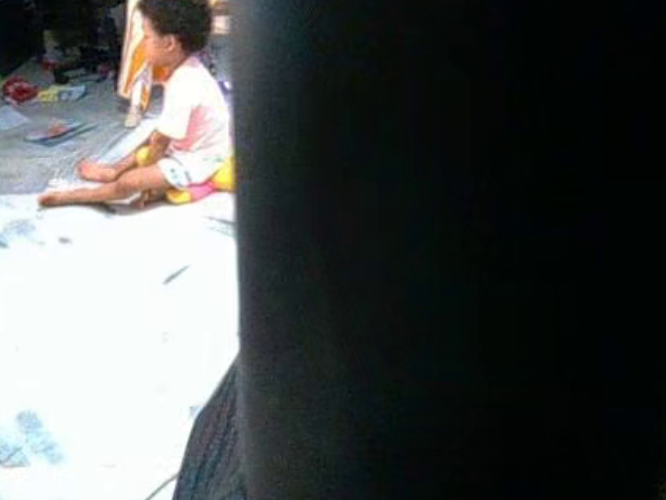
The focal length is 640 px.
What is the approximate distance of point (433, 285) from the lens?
0.058 meters

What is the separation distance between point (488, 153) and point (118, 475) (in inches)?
42.48

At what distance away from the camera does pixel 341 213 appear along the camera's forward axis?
61 mm

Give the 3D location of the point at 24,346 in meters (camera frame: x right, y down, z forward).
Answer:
(-0.622, 0.194, 1.254)

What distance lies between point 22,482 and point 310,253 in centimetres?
111.2

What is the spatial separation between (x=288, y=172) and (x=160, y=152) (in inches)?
66.15

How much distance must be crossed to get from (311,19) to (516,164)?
2.0 cm

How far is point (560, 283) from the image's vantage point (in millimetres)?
54

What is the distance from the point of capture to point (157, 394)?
114.2 centimetres

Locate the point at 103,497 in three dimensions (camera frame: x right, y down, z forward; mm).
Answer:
(-353, 382, 966)

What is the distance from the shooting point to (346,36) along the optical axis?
5.0cm

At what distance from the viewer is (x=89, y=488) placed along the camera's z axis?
0.982m

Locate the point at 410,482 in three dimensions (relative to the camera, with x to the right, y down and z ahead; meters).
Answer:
(0.008, 0.024, 0.066)

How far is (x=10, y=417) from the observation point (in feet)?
3.615

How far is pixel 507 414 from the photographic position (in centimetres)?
6.2

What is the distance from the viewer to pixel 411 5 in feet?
0.155

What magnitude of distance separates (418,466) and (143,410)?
3.712ft
